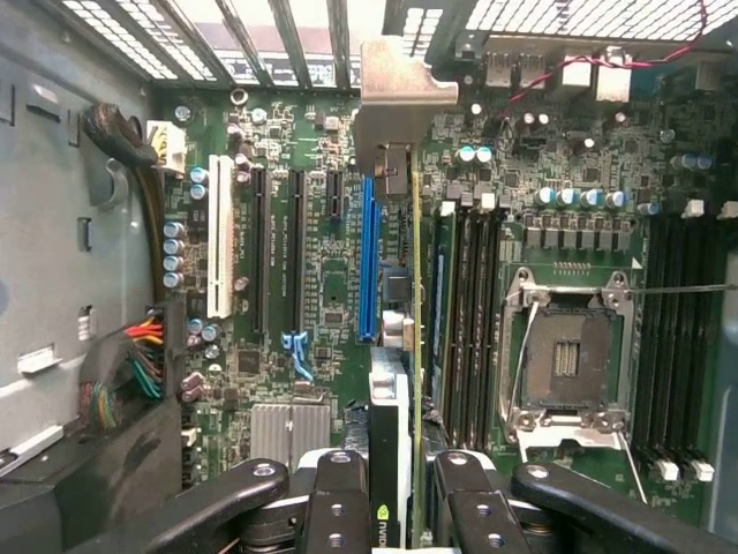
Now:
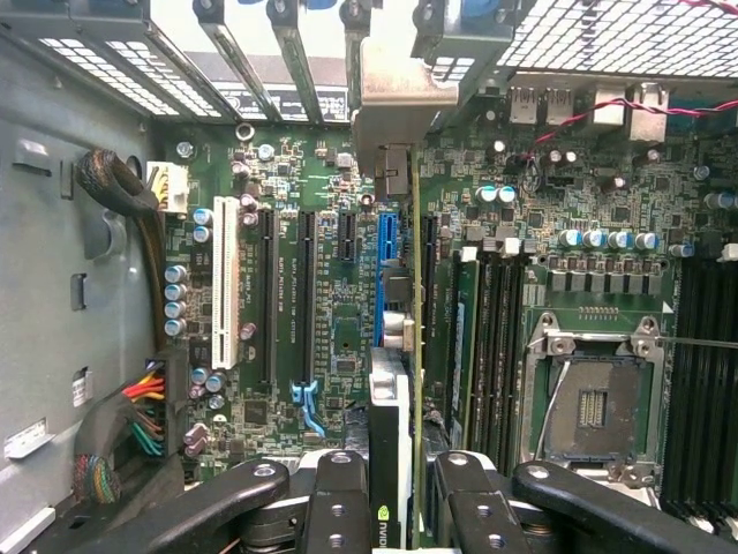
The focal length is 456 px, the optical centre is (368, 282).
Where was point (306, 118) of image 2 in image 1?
[296, 84]
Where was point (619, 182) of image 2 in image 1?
[589, 143]
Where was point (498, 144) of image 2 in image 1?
[475, 107]
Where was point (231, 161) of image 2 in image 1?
[226, 123]
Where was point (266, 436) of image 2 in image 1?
[259, 385]
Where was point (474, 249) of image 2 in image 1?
[452, 204]
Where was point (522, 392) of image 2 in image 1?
[500, 344]
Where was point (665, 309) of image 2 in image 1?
[635, 265]
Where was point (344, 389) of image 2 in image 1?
[332, 340]
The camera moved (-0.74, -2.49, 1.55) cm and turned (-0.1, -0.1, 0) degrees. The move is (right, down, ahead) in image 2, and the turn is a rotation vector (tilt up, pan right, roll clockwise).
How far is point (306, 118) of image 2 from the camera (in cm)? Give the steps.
In image 1: (296, 84)
Lens distortion: small
With the camera's turn undone = (296, 84) rotated by (0.1, 0.1, 0) degrees = (297, 83)
Parallax in y = 83 − 118 = -35 px
Pixels from centre = 83 − 282 = -199 px
Depth = (focal length × move down − pixels from centre × move ahead) ÷ parallax = (456 × (-2.49) − (-199) × 1.55) ÷ (-35) = (-1135.44 − (-308.45)) ÷ (-35) = -826.99 ÷ (-35) = 23.6 cm
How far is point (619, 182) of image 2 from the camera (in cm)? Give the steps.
In image 1: (589, 143)
Lens distortion: small
With the camera's turn undone = (589, 143) rotated by (0.1, 0.1, 0) degrees = (590, 142)
Parallax in y = 142 − 182 = -40 px
Pixels from centre = 142 − 282 = -140 px
Depth = (focal length × move down − pixels from centre × move ahead) ÷ parallax = (456 × (-2.49) − (-140) × 1.55) ÷ (-40) = (-1135.44 − (-217)) ÷ (-40) = -918.44 ÷ (-40) = 23.0 cm
